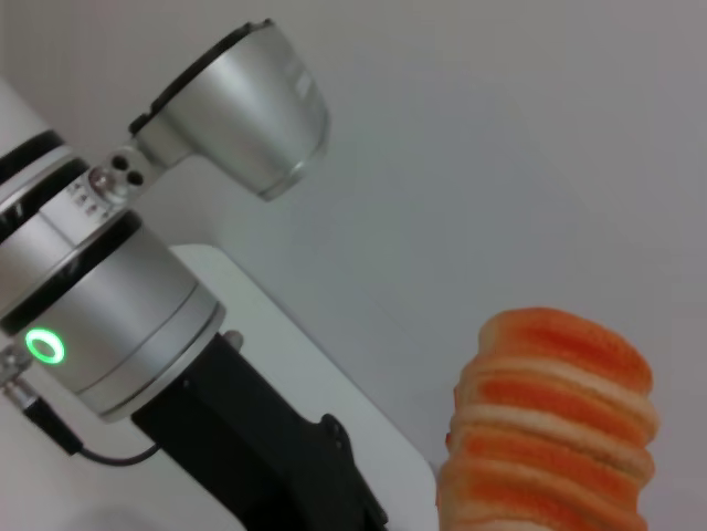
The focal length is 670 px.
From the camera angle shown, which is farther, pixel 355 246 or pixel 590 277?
pixel 355 246

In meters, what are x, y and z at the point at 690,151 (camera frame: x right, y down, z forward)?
(0.155, -0.055, 0.318)

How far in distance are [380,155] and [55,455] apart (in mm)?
294

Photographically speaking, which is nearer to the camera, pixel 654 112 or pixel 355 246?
pixel 654 112

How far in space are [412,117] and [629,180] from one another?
0.156 m

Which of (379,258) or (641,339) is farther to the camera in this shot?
(379,258)

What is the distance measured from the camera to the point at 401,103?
0.453m

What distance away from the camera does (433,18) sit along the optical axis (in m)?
0.412

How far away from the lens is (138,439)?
1.494ft

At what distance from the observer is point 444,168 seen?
437mm

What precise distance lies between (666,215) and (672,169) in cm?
2.2

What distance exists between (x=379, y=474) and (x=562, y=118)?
0.272 m

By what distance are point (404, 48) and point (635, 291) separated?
210mm

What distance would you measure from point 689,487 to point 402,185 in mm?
253

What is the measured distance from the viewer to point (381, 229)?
49.7cm

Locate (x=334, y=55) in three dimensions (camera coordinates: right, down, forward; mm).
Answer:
(-20, -154, 491)

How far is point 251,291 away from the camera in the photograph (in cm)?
65.5

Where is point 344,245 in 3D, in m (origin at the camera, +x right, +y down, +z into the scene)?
(-0.014, -0.018, 0.536)

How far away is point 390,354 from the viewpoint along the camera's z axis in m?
0.519

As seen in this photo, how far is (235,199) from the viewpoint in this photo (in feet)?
2.141

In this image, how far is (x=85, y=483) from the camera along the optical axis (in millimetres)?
419
